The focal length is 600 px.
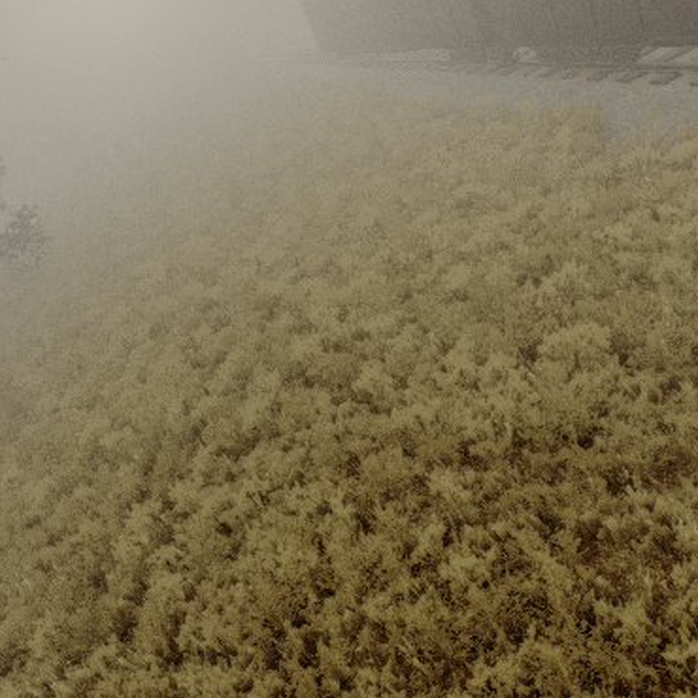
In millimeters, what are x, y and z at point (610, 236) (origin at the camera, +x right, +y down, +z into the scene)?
(3964, -1819, 9797)

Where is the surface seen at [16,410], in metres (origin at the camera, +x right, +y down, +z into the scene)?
(-8.05, 1.45, 13.97)

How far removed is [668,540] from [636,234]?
17.0 ft

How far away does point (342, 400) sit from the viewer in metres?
9.83

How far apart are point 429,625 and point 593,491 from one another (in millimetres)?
2100

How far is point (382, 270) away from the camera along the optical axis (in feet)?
40.3

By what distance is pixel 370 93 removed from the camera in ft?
79.1

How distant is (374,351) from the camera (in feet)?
33.5

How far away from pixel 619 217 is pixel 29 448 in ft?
38.4

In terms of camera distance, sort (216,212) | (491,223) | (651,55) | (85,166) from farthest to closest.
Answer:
(85,166), (216,212), (651,55), (491,223)

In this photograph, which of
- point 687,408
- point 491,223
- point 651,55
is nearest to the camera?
point 687,408

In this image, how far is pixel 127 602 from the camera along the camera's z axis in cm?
795

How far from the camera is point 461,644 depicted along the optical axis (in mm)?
5935

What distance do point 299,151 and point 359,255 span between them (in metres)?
10.3

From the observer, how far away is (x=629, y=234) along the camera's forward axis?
378 inches

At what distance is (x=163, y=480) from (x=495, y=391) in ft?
16.8

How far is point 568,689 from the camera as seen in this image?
551 cm

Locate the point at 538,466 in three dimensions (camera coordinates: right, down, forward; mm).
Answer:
(2077, 1255, 7486)

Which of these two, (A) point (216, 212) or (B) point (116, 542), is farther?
(A) point (216, 212)

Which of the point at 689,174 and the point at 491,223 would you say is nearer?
the point at 689,174

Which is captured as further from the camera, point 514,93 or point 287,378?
point 514,93

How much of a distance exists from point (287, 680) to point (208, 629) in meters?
0.98
